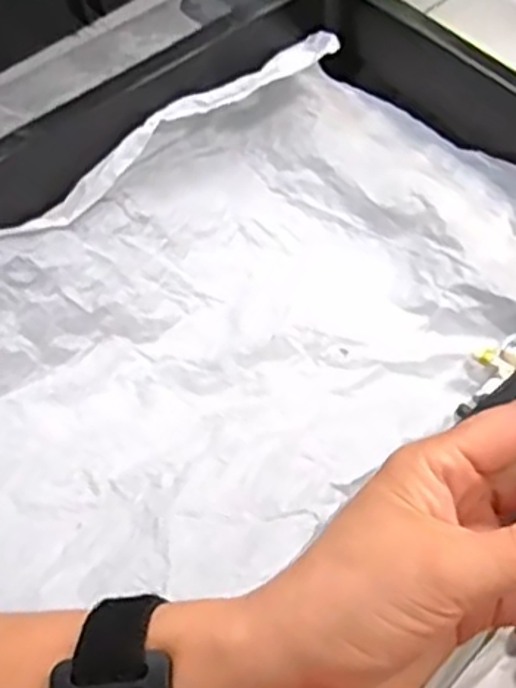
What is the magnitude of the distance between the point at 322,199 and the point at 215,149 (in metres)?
0.071

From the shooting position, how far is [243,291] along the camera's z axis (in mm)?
486

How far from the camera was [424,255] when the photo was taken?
0.488 m

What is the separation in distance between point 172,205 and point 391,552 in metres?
0.322

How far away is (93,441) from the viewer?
1.431ft

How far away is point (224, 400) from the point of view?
0.452 m

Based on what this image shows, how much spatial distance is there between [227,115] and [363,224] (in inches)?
4.11

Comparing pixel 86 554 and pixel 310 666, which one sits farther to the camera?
pixel 86 554

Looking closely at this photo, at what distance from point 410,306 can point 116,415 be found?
0.171 metres

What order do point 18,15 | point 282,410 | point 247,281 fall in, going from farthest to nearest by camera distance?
point 18,15, point 247,281, point 282,410

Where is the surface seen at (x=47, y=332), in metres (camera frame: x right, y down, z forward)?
(-0.108, -0.004, 0.464)

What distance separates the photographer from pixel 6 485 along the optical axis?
41.2 cm

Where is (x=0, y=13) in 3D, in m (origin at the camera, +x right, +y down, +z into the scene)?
(-0.161, -0.207, 0.596)

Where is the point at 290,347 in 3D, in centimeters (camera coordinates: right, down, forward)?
(1.8, 0.3, 46.1)

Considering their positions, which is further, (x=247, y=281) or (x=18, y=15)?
(x=18, y=15)

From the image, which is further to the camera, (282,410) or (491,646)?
(282,410)

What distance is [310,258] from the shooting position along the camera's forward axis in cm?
50.2

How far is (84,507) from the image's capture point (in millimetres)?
400

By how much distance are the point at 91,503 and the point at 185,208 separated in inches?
7.46

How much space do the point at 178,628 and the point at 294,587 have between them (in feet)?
0.118

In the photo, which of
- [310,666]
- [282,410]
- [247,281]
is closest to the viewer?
[310,666]

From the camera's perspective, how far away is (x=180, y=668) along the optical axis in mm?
230

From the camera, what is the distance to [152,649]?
236 millimetres
